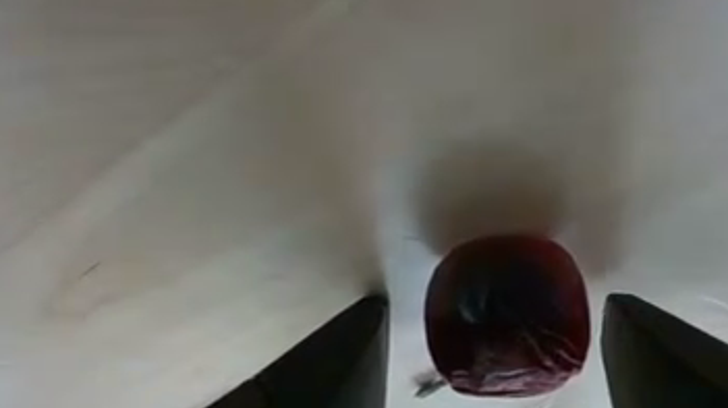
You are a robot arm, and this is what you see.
<question>Can you estimate how far the dark red berry near (505, 315) is from the counter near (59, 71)? Reply in plain English.</question>
<answer>Straight line: 6.1 cm.</answer>
<question>How wide does the dark red berry measure? Reply in plain English.</question>
<answer>Probably around 2.3 cm.</answer>
